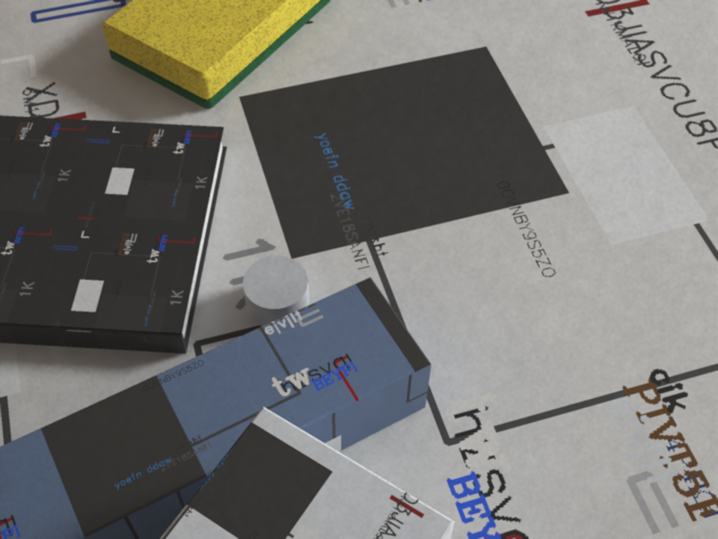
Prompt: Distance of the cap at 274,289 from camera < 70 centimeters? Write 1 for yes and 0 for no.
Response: 1

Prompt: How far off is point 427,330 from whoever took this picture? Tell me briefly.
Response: The distance between the lens and point 427,330 is 41.2 centimeters.

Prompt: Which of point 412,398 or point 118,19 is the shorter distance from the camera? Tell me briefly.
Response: Comparing point 412,398 and point 118,19, the smaller distance from the camera belongs to point 412,398.

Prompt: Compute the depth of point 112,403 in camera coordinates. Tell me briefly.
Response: In this image, the depth of point 112,403 is roughly 34.9 centimeters.

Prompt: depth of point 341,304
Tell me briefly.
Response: Point 341,304 sits 37.5 centimeters from the camera.

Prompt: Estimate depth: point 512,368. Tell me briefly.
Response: Point 512,368 appears at a camera distance of 40.1 centimeters.

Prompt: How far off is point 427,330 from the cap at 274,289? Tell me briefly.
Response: Straight-line distance, the cap at 274,289 to point 427,330: 6.9 centimeters.

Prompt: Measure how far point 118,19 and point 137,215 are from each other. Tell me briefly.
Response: The vector from point 118,19 to point 137,215 has a length of 12.8 centimeters.

